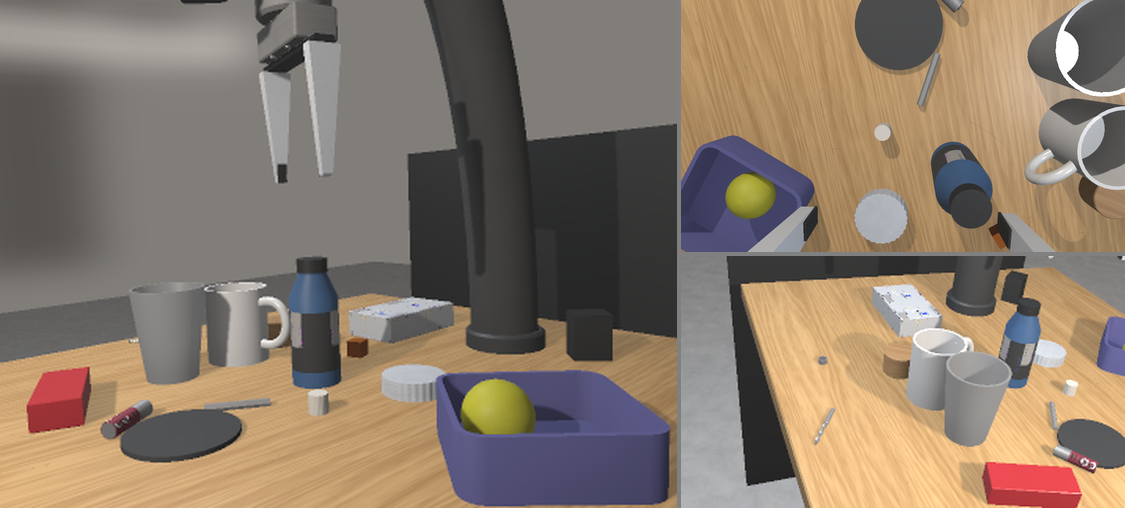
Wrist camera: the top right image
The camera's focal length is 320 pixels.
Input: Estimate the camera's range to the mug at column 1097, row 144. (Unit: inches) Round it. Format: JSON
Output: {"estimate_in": 13}
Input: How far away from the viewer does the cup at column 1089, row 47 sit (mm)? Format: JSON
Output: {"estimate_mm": 302}
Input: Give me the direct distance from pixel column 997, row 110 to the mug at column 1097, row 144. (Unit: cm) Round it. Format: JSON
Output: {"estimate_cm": 11}
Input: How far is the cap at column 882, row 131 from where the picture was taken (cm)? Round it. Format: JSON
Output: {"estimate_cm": 33}
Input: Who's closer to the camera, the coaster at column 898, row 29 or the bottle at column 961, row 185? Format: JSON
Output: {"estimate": "bottle"}
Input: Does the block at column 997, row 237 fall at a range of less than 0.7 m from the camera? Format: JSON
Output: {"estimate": true}
